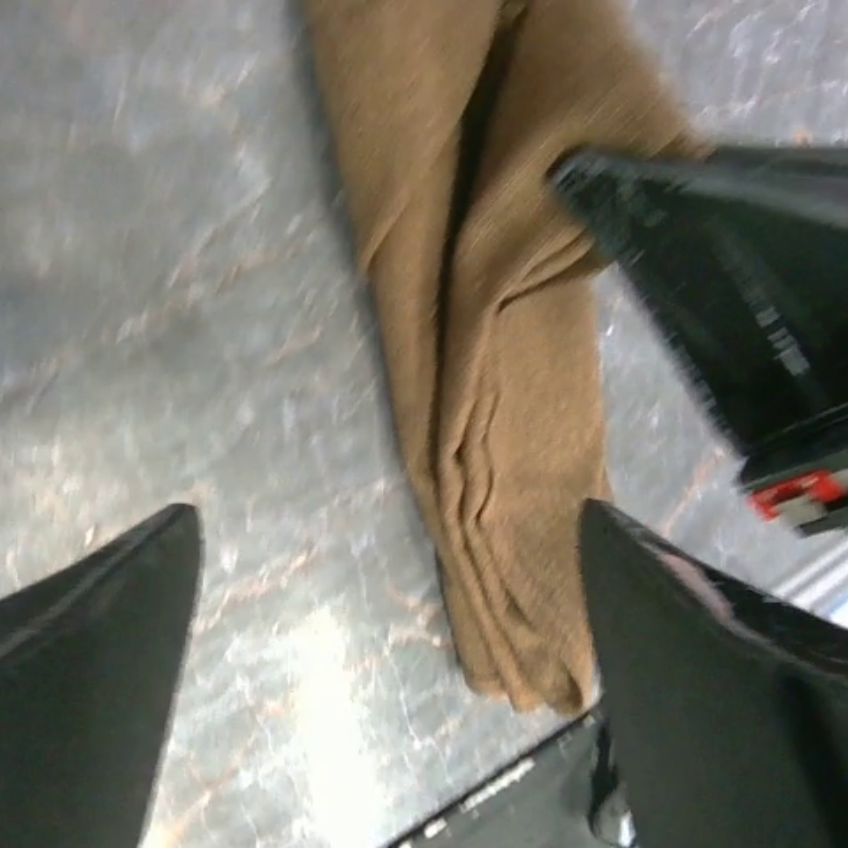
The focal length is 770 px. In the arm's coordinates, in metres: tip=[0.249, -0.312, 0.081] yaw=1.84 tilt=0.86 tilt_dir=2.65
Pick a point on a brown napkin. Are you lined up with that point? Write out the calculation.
Brown napkin: at (474, 87)
Spot straight below the gripper: (217, 435)
Error right in the image: about 0.063 m
Error up in the image: about 0.087 m
Image right, in the arm's axes = (cos(yaw), sin(yaw)) = (cos(1.84), sin(1.84)) = (-0.266, 0.964)
Image up, in the arm's axes = (-sin(yaw), cos(yaw)) = (-0.964, -0.266)
Move = error right * image right + error up * image up = 0.063 * (-0.266, 0.964) + 0.087 * (-0.964, -0.266) = (-0.101, 0.038) m
Goal = tip + move = (0.249, -0.312) + (-0.101, 0.038) = (0.148, -0.274) m
Distance to move = sqrt((-0.101)^2 + 0.038^2) = 0.108 m
Lined up (within 0.02 m)? 0.108 >= 0.02, so no
